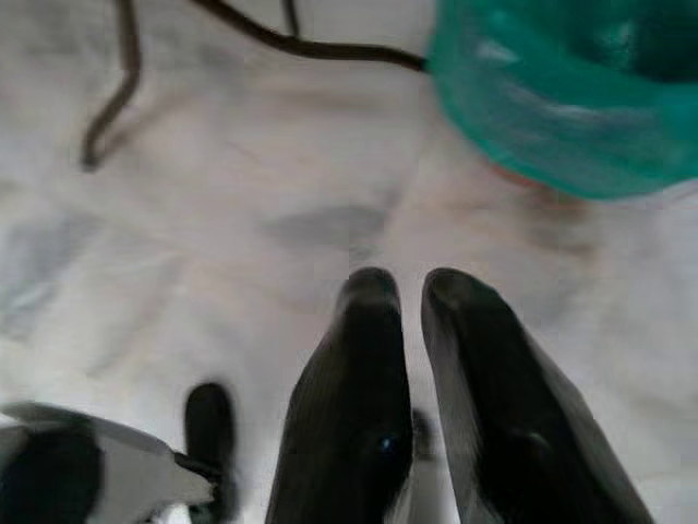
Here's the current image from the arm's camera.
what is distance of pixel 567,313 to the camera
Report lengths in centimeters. 61.3
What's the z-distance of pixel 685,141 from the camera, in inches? 14.5
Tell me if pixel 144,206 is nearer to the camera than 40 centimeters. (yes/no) no
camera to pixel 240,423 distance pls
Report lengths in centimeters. 63.0
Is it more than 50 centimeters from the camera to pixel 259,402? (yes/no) yes
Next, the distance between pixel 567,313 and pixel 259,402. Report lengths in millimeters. 453
